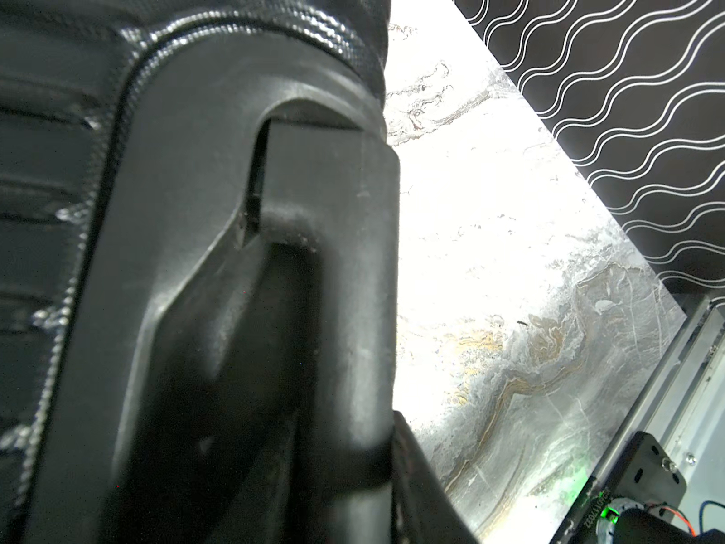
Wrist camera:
(1) For this image, determine the depth of point (8,315). [metres] No need to be exact.
Solution: approximately 0.06 meters
(2) For this image, determine the depth of point (672,425). [metres] No need to be exact.
Solution: approximately 0.37 meters
(3) For this image, determine the depth of point (612,127). [metres] No need to be exact.
Solution: approximately 0.38 meters
(4) For this image, determine the depth of point (170,243). [metres] No need to be exact.
Solution: approximately 0.07 meters
(5) For this image, determine the depth of point (635,526). [metres] No need to be exact.
Solution: approximately 0.30 meters
(6) For this image, determine the depth of point (447,213). [metres] No need to be exact.
Solution: approximately 0.32 meters
